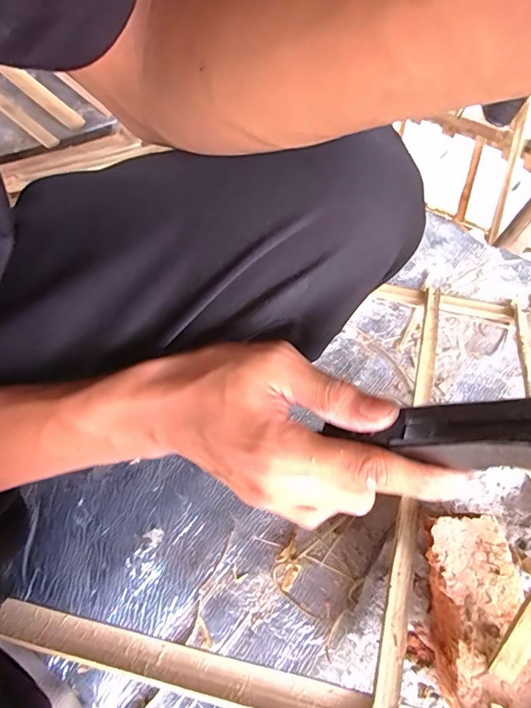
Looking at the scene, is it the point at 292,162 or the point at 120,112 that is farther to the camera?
the point at 120,112

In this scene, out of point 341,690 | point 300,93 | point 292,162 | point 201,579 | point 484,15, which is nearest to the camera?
point 484,15

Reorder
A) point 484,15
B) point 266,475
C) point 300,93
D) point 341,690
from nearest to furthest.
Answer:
point 484,15, point 300,93, point 266,475, point 341,690

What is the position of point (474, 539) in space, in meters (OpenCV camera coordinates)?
(0.151, 0.134, 0.319)

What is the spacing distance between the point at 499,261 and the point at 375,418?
0.561 meters

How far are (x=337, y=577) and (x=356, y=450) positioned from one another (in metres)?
0.290

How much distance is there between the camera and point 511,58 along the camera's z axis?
0.128 metres

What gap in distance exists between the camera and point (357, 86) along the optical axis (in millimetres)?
166

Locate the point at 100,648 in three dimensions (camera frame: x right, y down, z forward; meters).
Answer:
(-0.111, 0.199, 0.305)

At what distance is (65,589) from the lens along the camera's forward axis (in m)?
0.434

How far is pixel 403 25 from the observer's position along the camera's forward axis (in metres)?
0.143

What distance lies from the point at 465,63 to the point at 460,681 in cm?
32.7

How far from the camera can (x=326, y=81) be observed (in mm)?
170

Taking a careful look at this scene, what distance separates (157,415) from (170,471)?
0.889 feet

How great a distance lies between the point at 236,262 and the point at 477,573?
0.265 m

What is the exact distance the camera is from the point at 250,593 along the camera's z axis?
0.432 meters

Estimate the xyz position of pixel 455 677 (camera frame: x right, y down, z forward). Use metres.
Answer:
(0.121, 0.207, 0.277)

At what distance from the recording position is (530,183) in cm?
124.4

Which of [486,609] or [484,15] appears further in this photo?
[486,609]

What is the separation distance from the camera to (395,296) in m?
0.623

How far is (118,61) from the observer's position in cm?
24.5

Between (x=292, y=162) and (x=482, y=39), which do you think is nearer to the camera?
(x=482, y=39)

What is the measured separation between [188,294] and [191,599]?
32.0 centimetres
